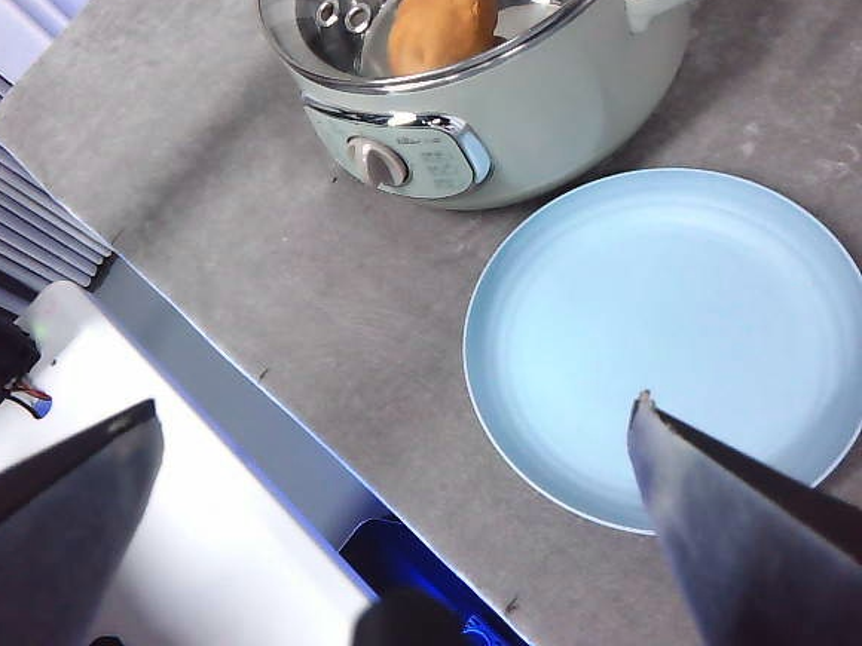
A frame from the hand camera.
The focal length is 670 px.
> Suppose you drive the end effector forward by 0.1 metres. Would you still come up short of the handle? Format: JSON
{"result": true}
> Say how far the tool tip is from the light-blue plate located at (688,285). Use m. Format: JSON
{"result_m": 0.288}
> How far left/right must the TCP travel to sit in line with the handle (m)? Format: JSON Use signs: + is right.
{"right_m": 0.120}
